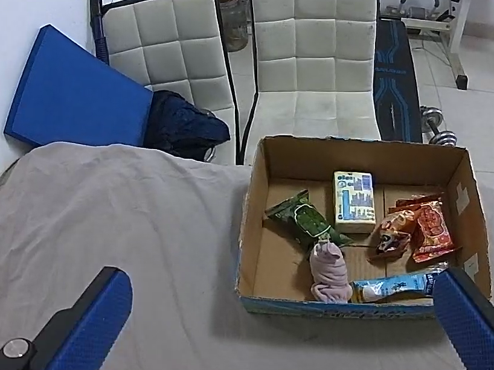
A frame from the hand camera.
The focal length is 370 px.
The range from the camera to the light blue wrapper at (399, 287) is 19.5 in.
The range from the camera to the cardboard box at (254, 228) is 21.4 in.
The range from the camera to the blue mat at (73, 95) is 32.7 in.
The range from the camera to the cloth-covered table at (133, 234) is 23.5 in.
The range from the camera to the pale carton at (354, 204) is 22.3 in.
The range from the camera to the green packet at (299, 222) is 21.7 in.
